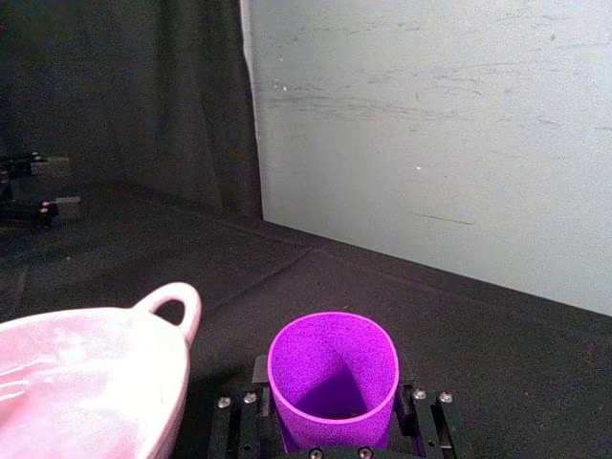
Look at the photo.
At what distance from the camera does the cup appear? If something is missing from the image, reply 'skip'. roughly 170 mm
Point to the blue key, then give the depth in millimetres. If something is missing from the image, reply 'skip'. skip
